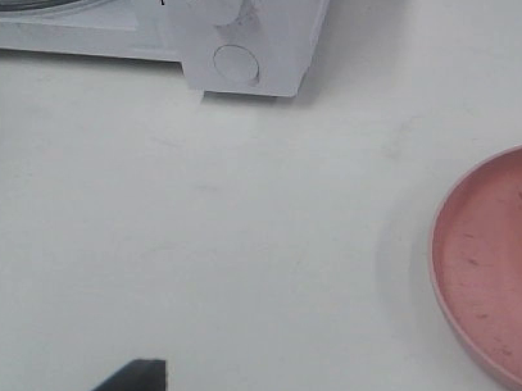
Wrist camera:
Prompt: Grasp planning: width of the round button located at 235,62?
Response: Approximately 1.4 inches.

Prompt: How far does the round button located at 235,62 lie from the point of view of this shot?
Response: 19.4 inches or so.

